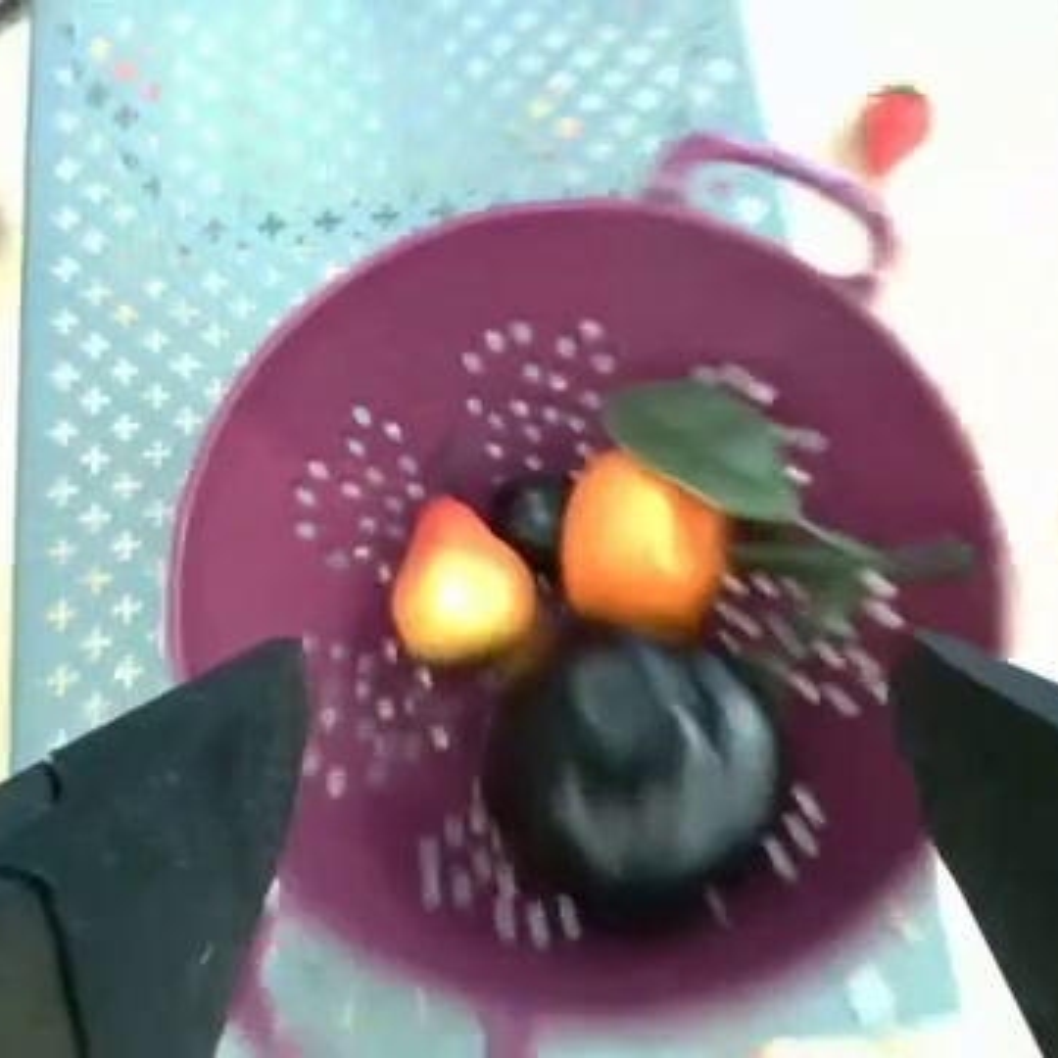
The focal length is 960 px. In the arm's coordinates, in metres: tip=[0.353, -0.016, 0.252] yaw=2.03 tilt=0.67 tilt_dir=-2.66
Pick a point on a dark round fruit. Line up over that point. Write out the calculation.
Dark round fruit: at (633, 736)
Going straight down, the gripper lands at: (599, 741)
Error right in the picture ≈ 0.006 m
Error up in the picture ≈ 0.000 m
Picture right, in the arm's axes = (cos(yaw), sin(yaw)) = (cos(2.03), sin(2.03)) = (-0.443, 0.896)
Picture up, in the arm's axes = (-sin(yaw), cos(yaw)) = (-0.896, -0.443)
Move = error right × picture right + error up × picture up = 0.006 × (-0.443, 0.896) + 0.000 × (-0.896, -0.443) = (-0.003, 0.005) m
New position = tip + move = (0.353, -0.016) + (-0.003, 0.005) = (0.350, -0.011) m
Distance to move = √((-0.003)² + 0.005²) = 0.006 m
Lined up before moving (within 0.02 m)? 0.006 < 0.02, so yes
